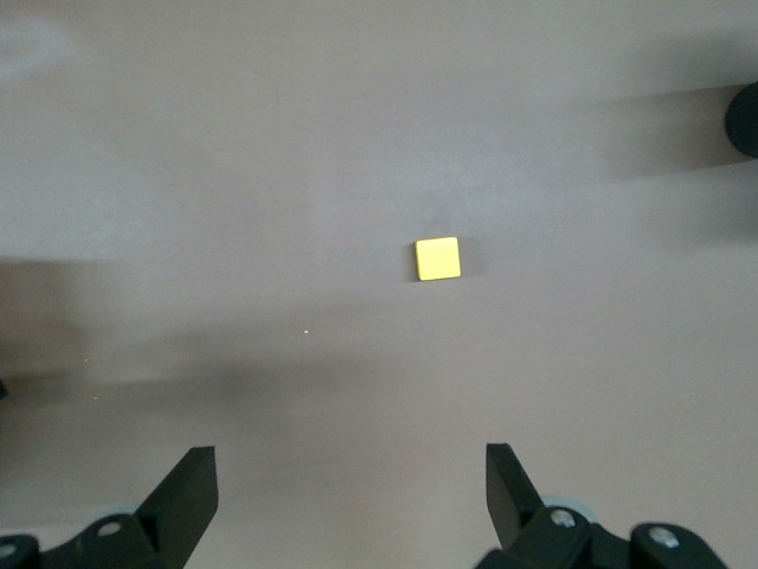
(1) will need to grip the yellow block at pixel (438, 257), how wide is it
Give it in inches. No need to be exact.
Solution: 2 in
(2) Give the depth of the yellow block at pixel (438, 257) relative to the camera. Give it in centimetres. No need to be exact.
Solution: 57 cm
